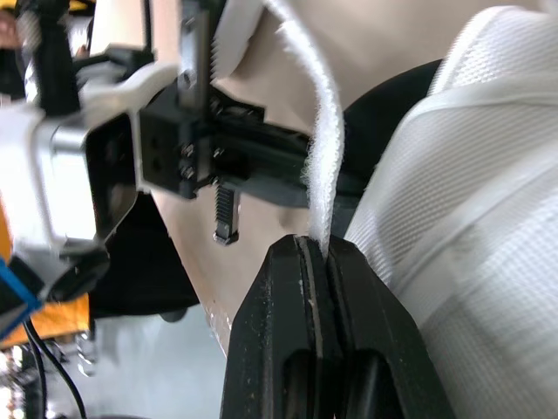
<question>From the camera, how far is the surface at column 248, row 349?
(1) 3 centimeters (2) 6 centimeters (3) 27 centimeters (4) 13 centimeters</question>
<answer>(2) 6 centimeters</answer>
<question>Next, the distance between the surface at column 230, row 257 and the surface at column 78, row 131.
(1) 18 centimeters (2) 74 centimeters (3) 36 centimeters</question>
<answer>(1) 18 centimeters</answer>
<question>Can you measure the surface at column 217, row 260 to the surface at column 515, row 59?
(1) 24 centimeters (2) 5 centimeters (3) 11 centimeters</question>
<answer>(1) 24 centimeters</answer>
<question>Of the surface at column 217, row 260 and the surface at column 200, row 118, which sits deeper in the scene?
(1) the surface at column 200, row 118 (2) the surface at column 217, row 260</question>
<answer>(2) the surface at column 217, row 260</answer>
